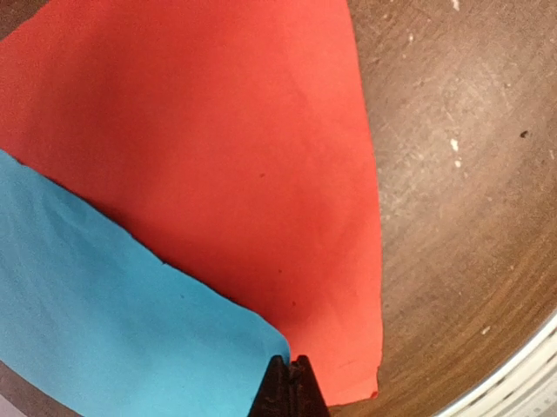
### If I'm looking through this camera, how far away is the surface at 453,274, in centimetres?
10.5 cm

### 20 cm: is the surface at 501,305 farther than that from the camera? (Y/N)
N

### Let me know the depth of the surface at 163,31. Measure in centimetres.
7.7 cm

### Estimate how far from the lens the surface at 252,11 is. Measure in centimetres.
7.5 cm

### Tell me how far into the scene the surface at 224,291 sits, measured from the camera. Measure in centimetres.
11.0 cm

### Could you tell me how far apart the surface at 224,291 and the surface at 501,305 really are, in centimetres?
12.8 cm

